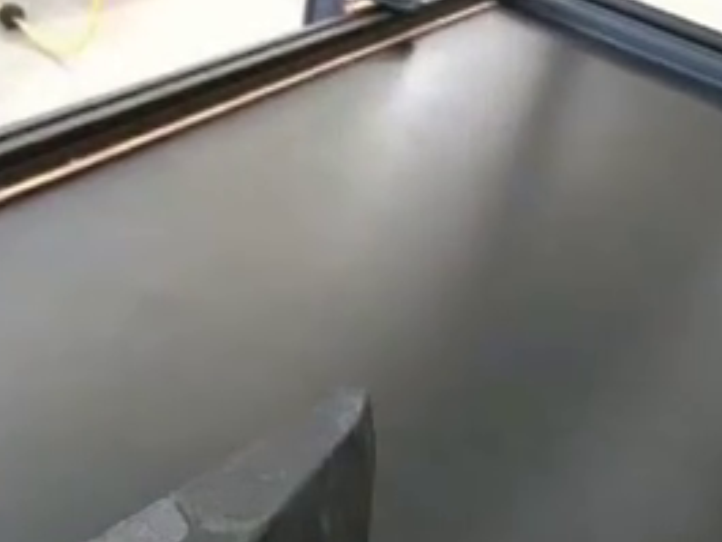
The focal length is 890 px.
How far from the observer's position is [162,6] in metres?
2.914

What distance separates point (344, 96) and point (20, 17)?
2.408 meters

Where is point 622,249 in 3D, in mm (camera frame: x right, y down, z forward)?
(140, -12, 457)

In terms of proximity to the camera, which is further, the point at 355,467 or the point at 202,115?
the point at 202,115

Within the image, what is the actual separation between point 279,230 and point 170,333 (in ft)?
0.297

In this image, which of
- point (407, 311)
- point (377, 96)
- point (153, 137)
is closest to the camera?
point (407, 311)

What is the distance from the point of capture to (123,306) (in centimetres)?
38.2

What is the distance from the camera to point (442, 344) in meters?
0.381

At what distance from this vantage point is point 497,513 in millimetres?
308

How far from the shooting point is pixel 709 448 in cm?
34.1

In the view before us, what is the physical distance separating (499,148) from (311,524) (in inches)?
18.71

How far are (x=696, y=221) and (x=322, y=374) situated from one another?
256mm

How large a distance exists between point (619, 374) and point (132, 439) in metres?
0.199

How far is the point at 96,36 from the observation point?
8.810ft

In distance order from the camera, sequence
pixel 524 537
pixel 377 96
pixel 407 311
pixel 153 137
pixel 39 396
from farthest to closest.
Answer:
1. pixel 377 96
2. pixel 153 137
3. pixel 407 311
4. pixel 39 396
5. pixel 524 537

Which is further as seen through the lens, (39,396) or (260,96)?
(260,96)

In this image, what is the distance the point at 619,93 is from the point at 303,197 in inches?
11.25

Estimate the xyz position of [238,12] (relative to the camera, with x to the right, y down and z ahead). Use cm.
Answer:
(-38.6, -84.0, 295.1)

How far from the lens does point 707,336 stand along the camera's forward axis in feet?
1.322

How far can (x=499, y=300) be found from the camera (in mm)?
410

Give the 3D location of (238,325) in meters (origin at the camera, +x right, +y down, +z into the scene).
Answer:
(-0.049, 0.023, 0.379)

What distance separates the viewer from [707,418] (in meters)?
0.357

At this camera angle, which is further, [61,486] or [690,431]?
[690,431]
